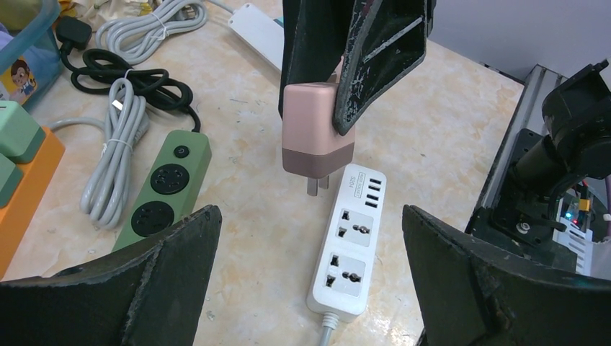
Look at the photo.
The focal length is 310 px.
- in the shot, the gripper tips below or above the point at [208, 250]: above
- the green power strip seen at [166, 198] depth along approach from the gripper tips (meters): 0.092
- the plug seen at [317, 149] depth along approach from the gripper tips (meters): 0.025
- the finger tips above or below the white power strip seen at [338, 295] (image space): above
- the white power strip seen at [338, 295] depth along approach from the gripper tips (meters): 0.011
